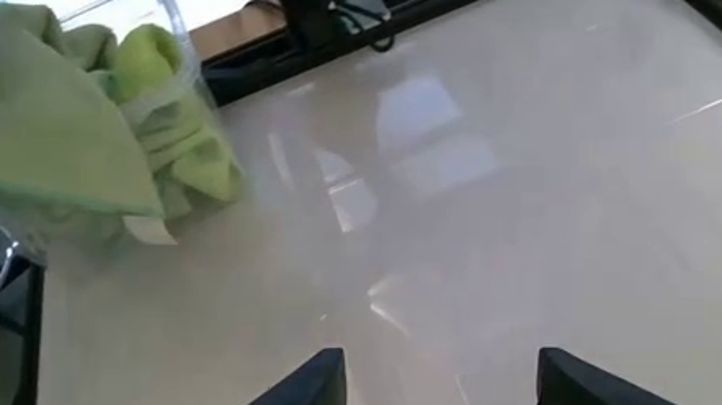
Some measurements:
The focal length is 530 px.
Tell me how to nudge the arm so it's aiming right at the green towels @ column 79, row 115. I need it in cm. Approximately 26.1 cm to the left and 3.2 cm up.
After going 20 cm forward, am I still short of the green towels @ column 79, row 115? Yes
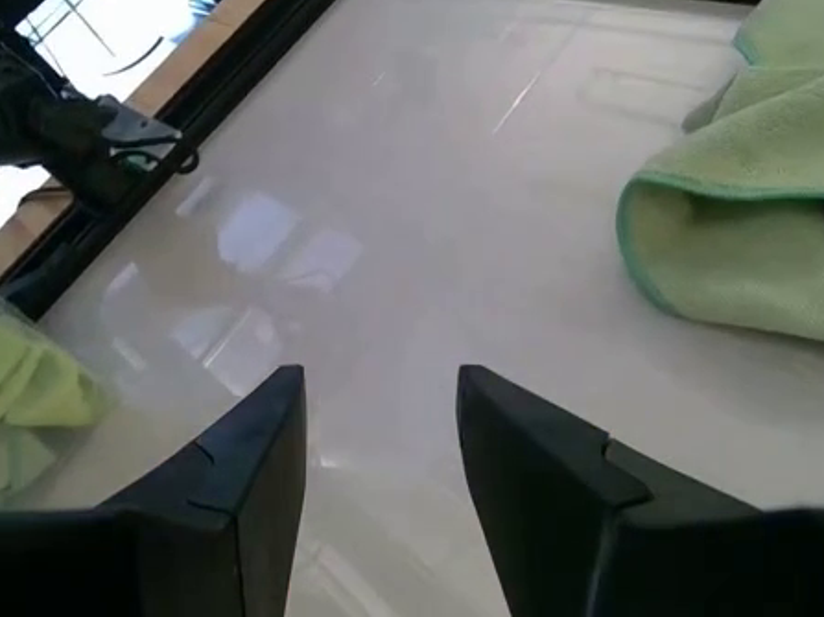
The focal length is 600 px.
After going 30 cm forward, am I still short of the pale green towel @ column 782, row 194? No
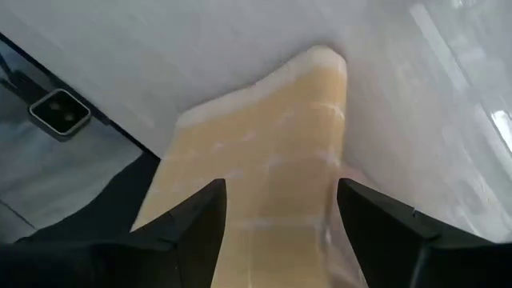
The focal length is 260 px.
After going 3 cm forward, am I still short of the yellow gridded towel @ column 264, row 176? Yes
